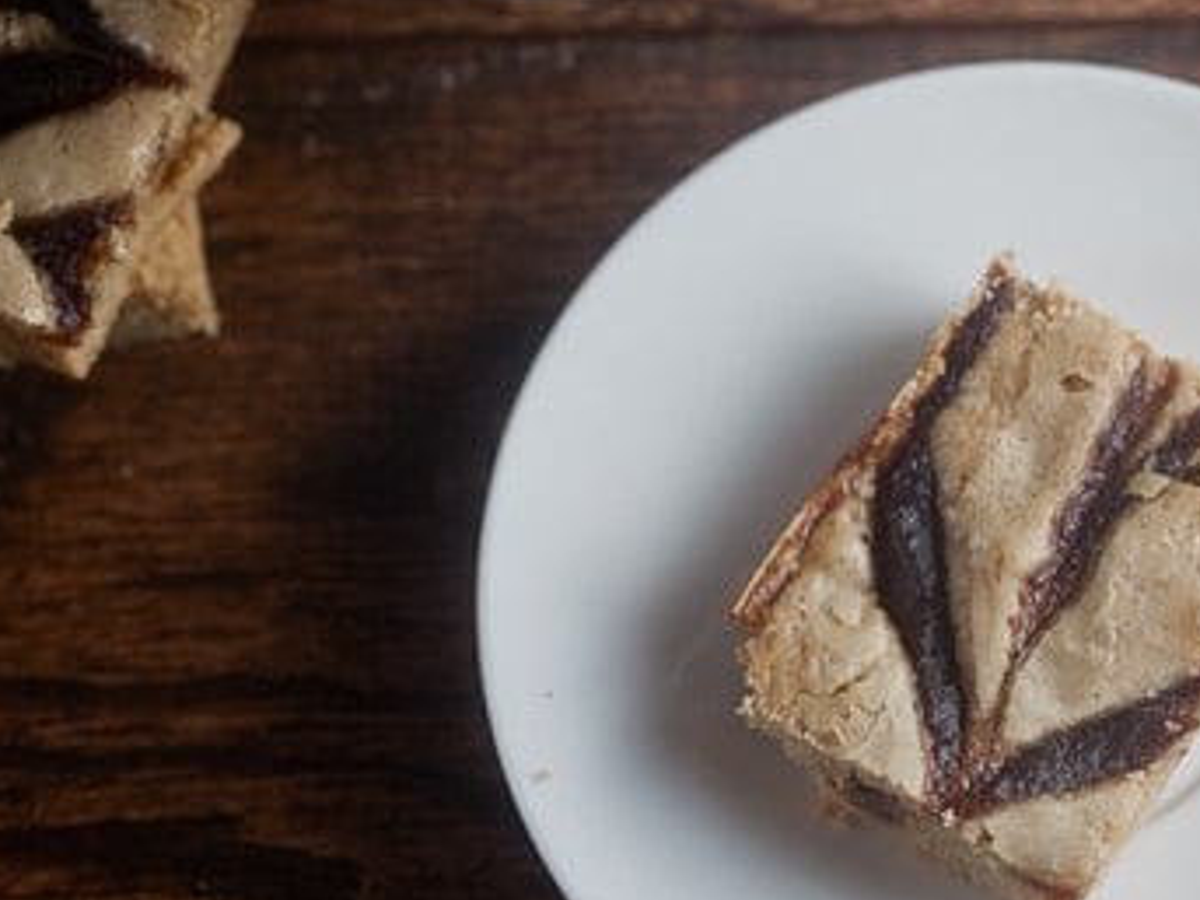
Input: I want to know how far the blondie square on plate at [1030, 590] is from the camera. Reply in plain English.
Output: The depth at the blondie square on plate at [1030, 590] is 48.7 cm.
